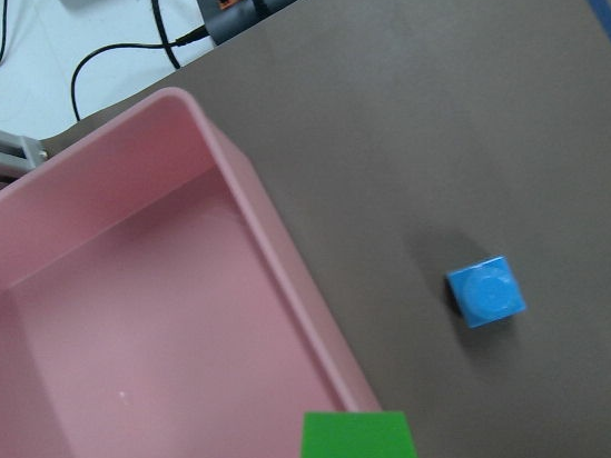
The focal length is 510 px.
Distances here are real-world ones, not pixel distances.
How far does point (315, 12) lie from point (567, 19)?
15.8cm

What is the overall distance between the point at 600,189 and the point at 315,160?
17.4 centimetres

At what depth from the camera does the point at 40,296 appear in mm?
373

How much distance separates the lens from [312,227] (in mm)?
337

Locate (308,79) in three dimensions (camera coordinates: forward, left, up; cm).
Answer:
(34.5, -0.2, 10.0)

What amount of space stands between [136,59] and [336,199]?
0.281 metres

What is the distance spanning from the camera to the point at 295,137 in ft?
1.128

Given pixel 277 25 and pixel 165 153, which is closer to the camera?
pixel 165 153

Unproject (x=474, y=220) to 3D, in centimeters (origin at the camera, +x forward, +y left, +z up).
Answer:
(31.7, -10.5, 0.5)

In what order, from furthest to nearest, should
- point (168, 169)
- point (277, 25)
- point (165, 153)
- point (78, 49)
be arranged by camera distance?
point (78, 49) → point (277, 25) → point (168, 169) → point (165, 153)

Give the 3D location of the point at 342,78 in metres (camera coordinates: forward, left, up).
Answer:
(0.340, -0.024, 0.100)

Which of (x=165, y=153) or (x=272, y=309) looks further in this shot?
(x=272, y=309)

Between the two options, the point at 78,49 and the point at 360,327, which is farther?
the point at 78,49

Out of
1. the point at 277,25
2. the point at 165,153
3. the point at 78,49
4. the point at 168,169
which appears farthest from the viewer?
the point at 78,49

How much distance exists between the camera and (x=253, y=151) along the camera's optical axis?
349 millimetres

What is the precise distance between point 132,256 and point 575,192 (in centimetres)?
29.0

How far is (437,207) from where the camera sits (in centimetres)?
32.2

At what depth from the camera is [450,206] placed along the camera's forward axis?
0.321 m

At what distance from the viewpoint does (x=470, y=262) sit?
31.6 centimetres

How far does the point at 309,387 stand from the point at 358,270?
0.267 ft

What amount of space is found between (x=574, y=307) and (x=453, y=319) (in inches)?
2.77

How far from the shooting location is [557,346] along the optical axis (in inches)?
11.91

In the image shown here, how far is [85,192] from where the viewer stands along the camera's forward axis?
0.303 metres
